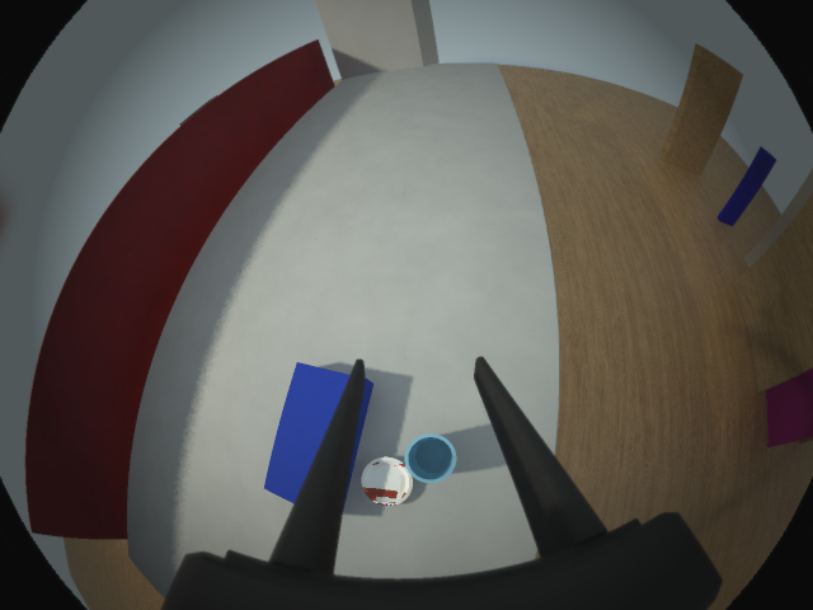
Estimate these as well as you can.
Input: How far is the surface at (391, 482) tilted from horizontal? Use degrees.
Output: 0
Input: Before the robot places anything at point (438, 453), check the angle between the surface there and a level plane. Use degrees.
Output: 0
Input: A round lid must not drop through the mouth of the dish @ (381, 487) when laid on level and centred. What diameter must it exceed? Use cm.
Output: 4.6
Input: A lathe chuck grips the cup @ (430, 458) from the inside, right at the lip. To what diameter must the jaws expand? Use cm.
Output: 3.9
